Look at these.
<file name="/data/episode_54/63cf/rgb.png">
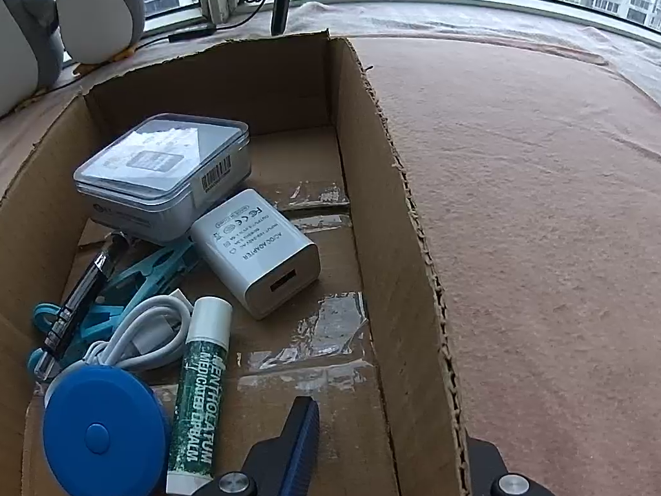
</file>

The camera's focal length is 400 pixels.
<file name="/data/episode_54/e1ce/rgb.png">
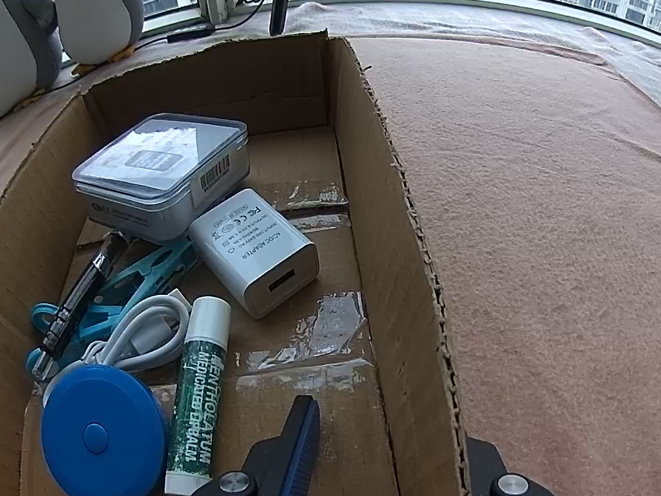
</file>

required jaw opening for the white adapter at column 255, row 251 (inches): 1.4
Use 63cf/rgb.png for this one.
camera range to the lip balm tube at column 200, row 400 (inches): 4.6
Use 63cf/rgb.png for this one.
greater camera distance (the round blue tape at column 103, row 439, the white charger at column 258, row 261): white charger
